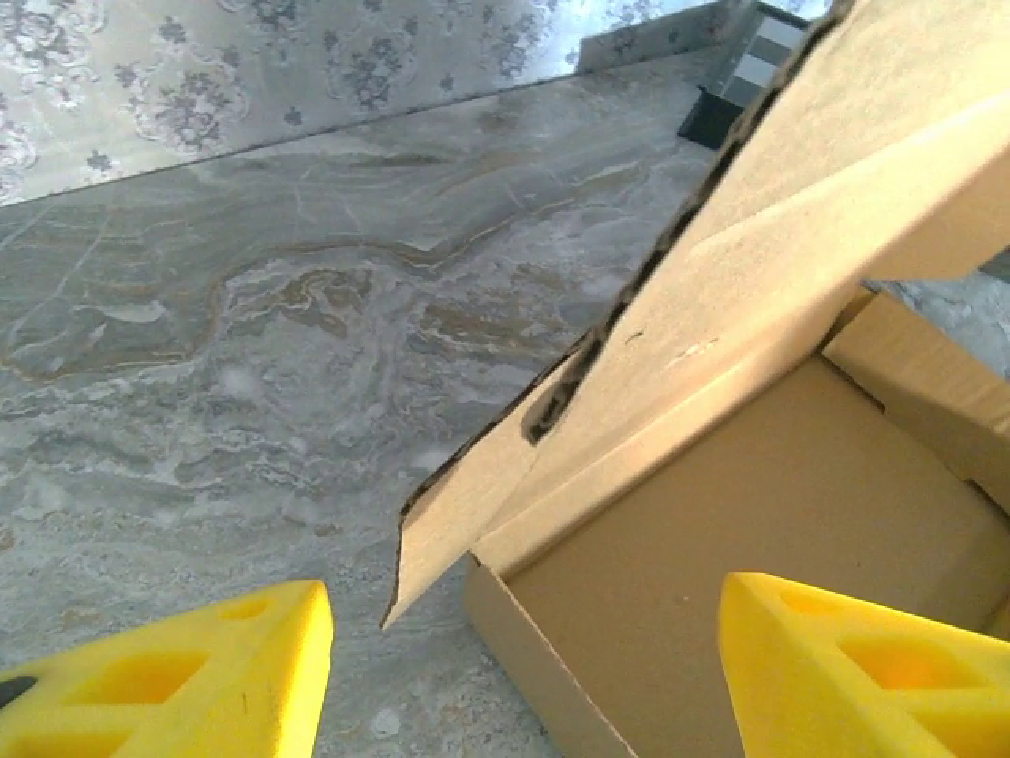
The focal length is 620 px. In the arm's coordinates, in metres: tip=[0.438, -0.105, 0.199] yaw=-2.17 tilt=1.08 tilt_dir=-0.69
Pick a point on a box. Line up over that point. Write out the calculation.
Box: at (759, 414)
Where the gripper would land: (449, 740)
Offset right in the image ~ 0.166 m
Offset up in the image ~ 0.163 m
Image right, in the arm's axes = (cos(yaw), sin(yaw)) = (cos(-2.17), sin(-2.17)) = (-0.564, -0.826)
Image up, in the arm's axes = (-sin(yaw), cos(yaw)) = (0.826, -0.564)
Move = offset right * image right + offset up * image up = 0.166 * (-0.564, -0.826) + 0.163 * (0.826, -0.564) = (0.041, -0.229) m
Target = tip + move = (0.438, -0.105) + (0.041, -0.229) = (0.479, -0.334) m
Distance to move = sqrt(0.041**2 + (-0.229)**2) = 0.233 m
Lined up already (within 0.02 m)? 0.233 >= 0.02, so no
